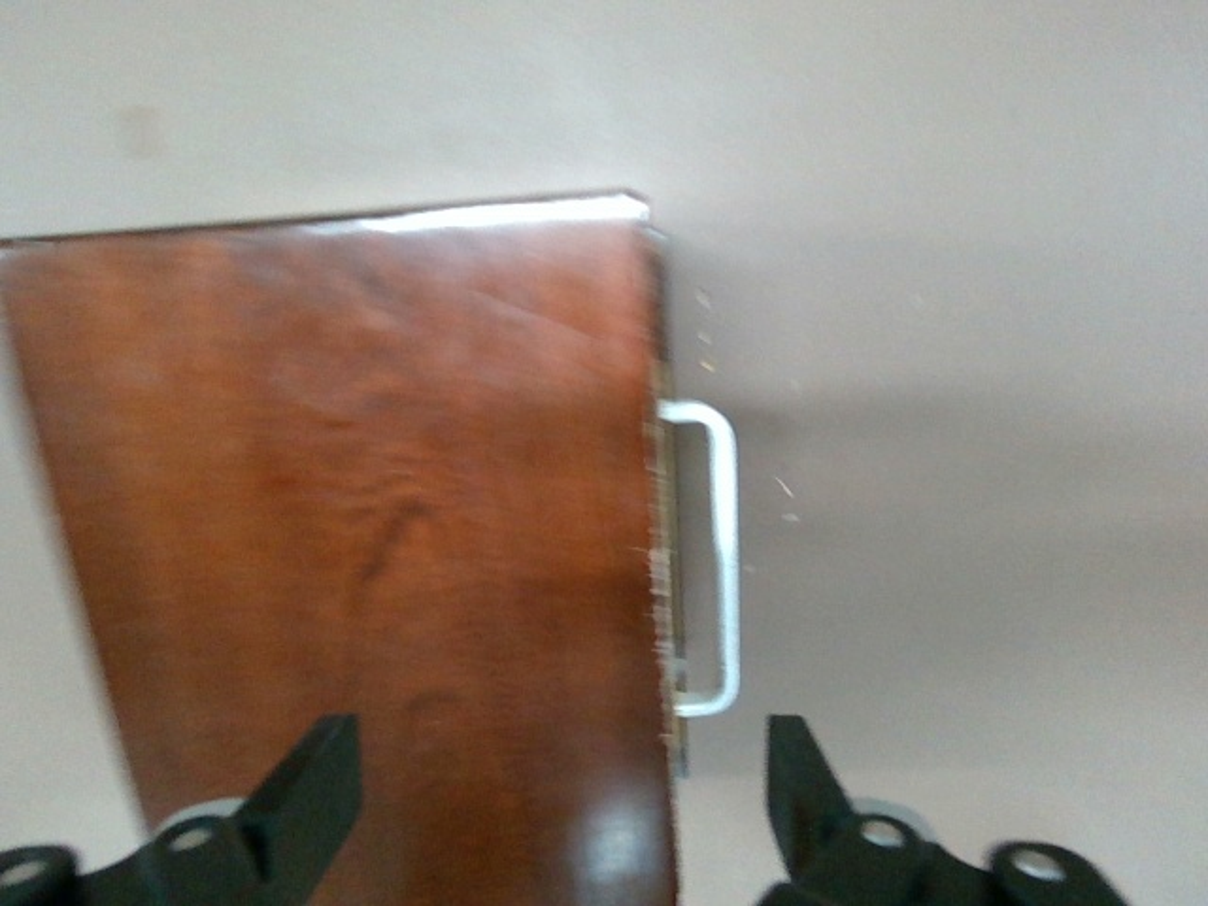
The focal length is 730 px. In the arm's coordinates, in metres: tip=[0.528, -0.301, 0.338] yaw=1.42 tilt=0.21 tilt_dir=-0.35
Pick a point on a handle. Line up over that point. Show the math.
Handle: pixel (723, 699)
Going straight down, the gripper lands at: (599, 511)
Error right in the image ≈ 0.061 m
Error up in the image ≈ -0.134 m
Image right, in the arm's axes = (cos(yaw), sin(yaw)) = (cos(1.42), sin(1.42)) = (0.150, 0.989)
Image up, in the arm's axes = (-sin(yaw), cos(yaw)) = (-0.989, 0.150)
Move = error right × image right + error up × image up = 0.061 × (0.150, 0.989) + (-0.134) × (-0.989, 0.150) = (0.142, 0.040) m
Goal = tip + move = (0.528, -0.301) + (0.142, 0.040) = (0.670, -0.261) m
Distance to move = √(0.142² + 0.040²) = 0.148 m
Lined up before moving (within 0.02 m)? 0.148 ≥ 0.02, so no
